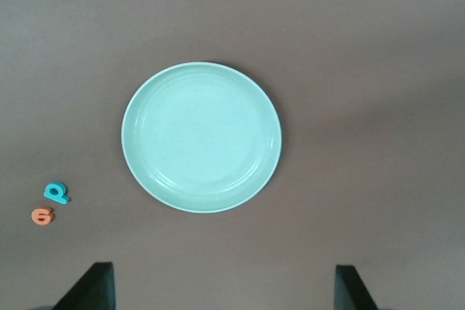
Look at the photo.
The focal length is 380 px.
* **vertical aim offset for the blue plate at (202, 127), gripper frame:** 3.4 centimeters up
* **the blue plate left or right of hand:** left
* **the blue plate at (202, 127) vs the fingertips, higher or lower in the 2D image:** higher
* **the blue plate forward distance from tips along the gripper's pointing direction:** 32.6 centimeters
